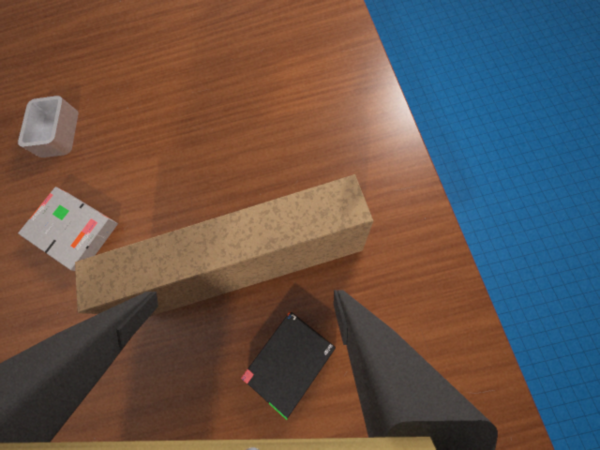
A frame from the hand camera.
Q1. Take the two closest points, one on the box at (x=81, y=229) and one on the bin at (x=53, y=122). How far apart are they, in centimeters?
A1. 6

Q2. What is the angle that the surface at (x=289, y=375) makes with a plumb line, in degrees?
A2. 90

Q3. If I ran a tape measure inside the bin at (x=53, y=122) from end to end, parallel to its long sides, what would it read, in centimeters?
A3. 6

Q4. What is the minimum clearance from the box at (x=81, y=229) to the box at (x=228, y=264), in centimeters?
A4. 7

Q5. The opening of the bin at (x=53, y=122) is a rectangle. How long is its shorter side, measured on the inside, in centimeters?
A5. 4

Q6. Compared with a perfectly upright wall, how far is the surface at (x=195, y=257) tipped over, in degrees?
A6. 90

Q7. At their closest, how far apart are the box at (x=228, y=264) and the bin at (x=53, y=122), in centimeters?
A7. 21

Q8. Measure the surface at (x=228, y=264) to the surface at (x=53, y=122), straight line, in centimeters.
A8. 37

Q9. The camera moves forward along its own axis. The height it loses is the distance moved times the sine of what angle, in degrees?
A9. 71

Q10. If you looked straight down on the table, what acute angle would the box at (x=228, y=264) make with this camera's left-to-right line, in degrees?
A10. 16

